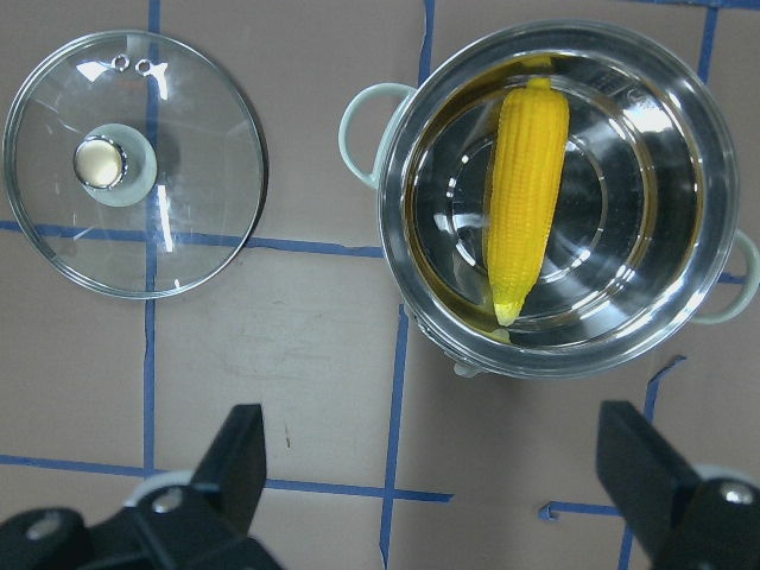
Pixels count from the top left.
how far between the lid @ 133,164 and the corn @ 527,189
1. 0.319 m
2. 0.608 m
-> 1
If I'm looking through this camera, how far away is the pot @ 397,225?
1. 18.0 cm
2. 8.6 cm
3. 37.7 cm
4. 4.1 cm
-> 3
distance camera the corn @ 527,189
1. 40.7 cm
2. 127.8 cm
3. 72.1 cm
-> 1
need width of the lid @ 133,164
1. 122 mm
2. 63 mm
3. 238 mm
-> 3
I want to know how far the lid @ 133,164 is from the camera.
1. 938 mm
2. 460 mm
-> 2
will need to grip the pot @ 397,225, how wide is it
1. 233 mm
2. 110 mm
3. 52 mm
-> 1
